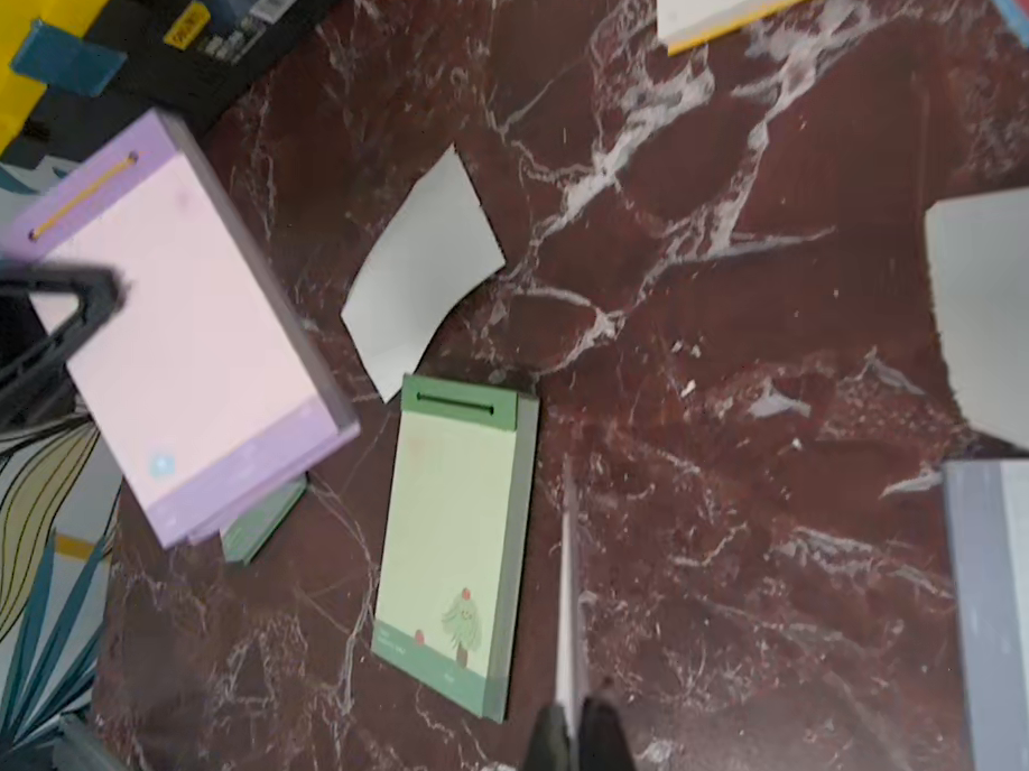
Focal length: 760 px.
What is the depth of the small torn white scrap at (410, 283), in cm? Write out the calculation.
True size ~ 12.0 cm
Edges: (356, 349), (479, 201)
Size in the image = sqrt((479 - 356)**2 + (349 - 201)**2) = 192 px
Distance from the camera = focal length * true size / size in the image = 760 * 12.0 / 192 = 47.5 cm
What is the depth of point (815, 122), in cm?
30.4
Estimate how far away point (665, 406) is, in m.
0.331
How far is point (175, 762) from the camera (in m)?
0.574
